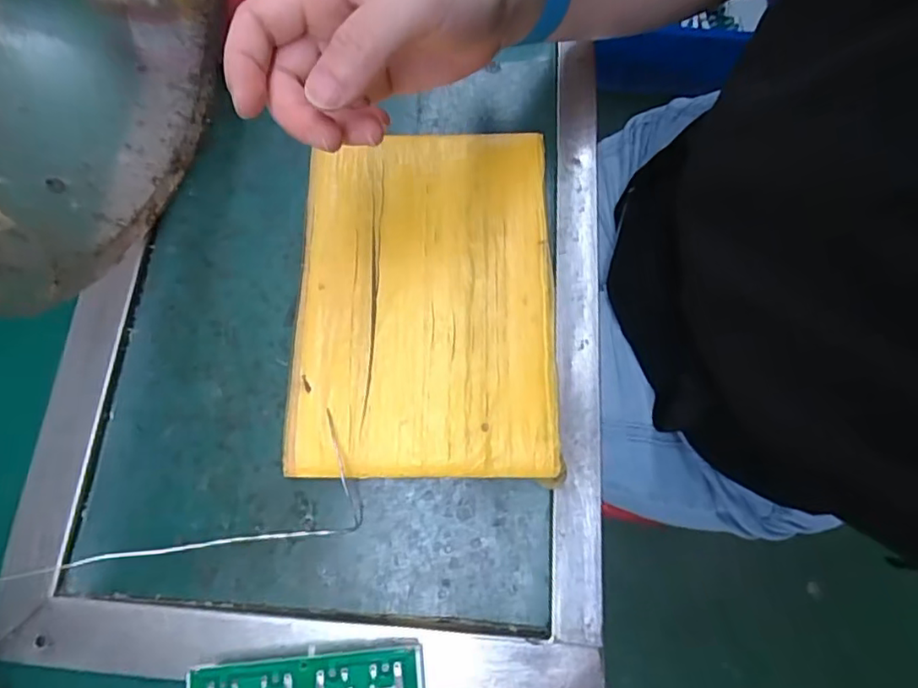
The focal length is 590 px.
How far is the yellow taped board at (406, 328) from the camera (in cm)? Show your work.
Opposite edges: (421, 135), (421, 479)
True size ≈ 19.3 cm
Size in pixels = 479 − 135 = 344 px
Distance from the camera = focal length × true size ÷ size in pixels = 590 × 19.3 ÷ 344 = 33.1 cm
